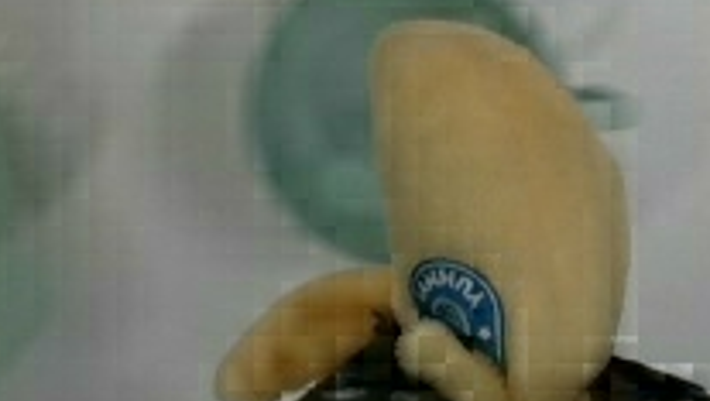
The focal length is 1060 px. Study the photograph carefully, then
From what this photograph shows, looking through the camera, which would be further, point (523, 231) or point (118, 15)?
point (118, 15)

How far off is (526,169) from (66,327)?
12.25 inches

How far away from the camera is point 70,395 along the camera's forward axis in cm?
43.5

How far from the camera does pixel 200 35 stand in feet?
1.42

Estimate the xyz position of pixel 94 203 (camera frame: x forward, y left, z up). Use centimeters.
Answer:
(43.4, 10.8, -0.1)

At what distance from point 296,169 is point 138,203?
0.07 meters

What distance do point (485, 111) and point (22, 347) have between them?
0.32 metres

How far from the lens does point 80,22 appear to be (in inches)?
16.71

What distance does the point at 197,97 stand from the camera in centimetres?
43.6

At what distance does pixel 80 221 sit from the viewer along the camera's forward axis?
43.3cm

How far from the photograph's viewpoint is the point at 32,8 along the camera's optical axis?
1.378 feet

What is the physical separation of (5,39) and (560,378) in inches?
12.88

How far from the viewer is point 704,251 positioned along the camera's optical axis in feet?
1.49

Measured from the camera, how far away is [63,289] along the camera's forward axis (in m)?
0.43

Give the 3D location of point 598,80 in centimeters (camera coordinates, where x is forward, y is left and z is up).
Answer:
(44.9, -10.1, 5.0)

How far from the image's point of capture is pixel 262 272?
0.44m

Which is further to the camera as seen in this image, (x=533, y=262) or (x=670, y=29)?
(x=670, y=29)

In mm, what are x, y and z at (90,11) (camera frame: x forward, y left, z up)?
(425, 108, 77)

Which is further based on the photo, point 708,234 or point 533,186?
point 708,234

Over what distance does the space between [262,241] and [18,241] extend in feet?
0.33

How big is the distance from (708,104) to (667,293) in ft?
0.27
